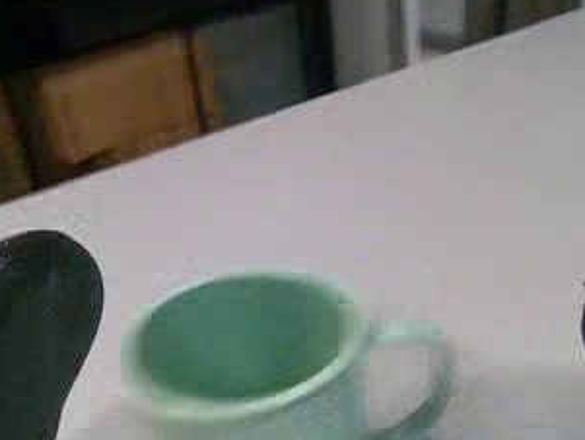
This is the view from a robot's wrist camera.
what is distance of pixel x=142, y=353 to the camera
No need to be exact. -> About 11 inches.
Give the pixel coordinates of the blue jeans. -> Blue jeans not found.
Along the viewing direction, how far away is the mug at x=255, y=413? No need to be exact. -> About 10 inches.
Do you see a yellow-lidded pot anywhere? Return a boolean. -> False
